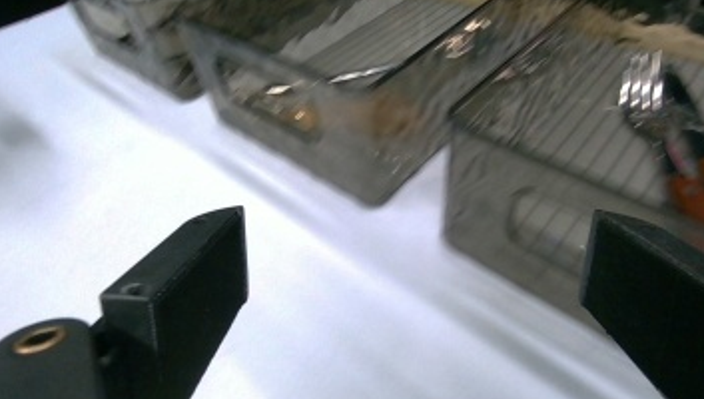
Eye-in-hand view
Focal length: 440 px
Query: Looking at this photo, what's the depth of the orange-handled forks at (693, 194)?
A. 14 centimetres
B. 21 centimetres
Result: B
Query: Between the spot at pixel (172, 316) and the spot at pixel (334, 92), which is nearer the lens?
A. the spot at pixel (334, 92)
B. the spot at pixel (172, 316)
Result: B
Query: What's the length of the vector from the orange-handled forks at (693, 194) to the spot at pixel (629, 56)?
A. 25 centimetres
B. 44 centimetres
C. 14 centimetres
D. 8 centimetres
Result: C
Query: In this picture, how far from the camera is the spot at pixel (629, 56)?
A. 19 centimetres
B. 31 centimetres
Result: B
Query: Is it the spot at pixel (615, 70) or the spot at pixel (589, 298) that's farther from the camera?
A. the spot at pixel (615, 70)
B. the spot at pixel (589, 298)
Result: A
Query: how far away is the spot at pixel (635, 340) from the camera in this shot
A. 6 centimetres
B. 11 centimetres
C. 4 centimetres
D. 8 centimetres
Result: D
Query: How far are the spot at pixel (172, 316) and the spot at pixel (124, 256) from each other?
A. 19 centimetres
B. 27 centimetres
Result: A
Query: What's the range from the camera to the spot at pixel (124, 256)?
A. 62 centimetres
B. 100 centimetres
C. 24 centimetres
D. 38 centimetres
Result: C
